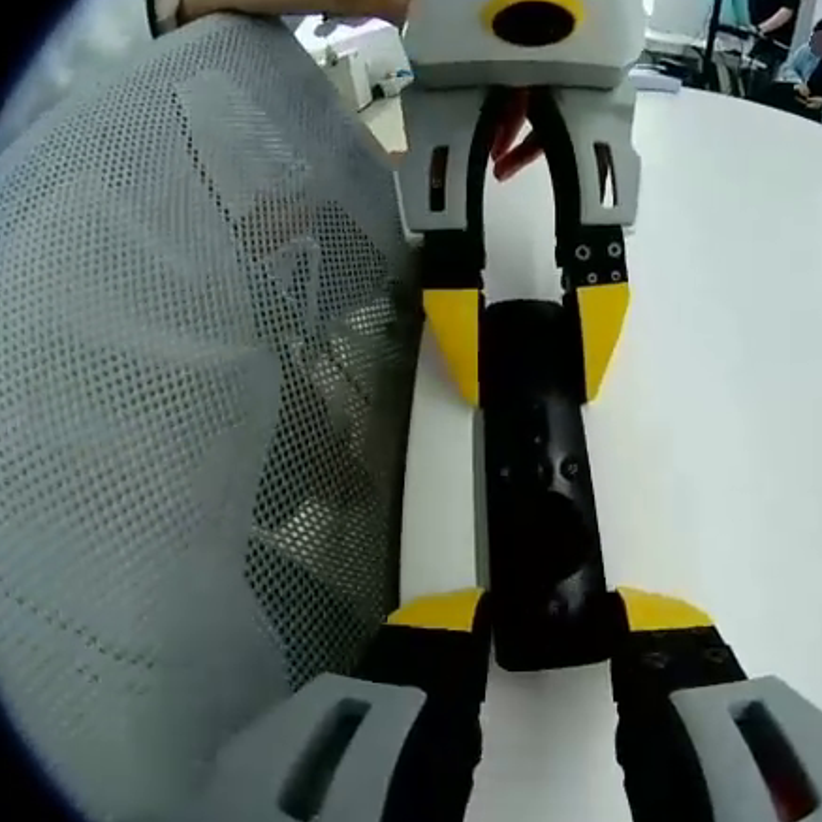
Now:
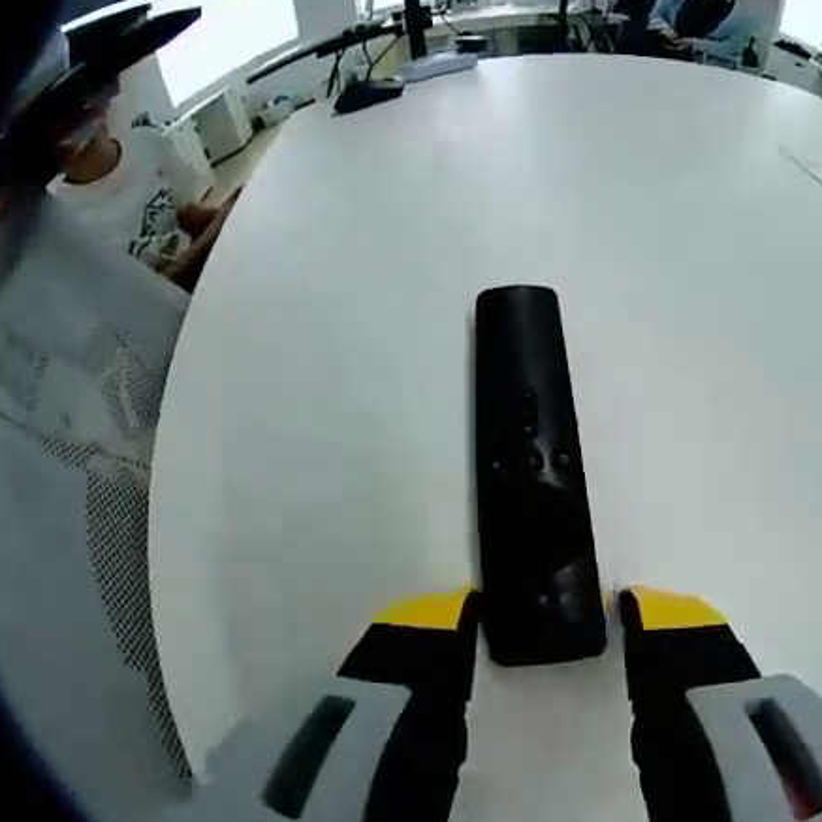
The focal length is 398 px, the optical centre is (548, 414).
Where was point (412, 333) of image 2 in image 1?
[761, 333]
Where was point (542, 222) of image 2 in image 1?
[821, 271]
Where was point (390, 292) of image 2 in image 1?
[727, 289]
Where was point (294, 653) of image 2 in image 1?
hidden
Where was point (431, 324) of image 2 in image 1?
[773, 330]
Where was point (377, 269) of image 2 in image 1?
[704, 263]
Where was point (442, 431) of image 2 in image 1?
[804, 420]
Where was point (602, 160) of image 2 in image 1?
out of view
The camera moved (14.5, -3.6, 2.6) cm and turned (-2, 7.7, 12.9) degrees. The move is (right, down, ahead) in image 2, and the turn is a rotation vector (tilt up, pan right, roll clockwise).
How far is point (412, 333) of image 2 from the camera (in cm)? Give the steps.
In image 1: (761, 333)
Lens distortion: too large to triangulate
Depth by eye ≈ 18.4 cm
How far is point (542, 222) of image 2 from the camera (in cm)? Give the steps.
In image 1: (821, 271)
Lens distortion: too large to triangulate
Depth by eye ≈ 22.4 cm
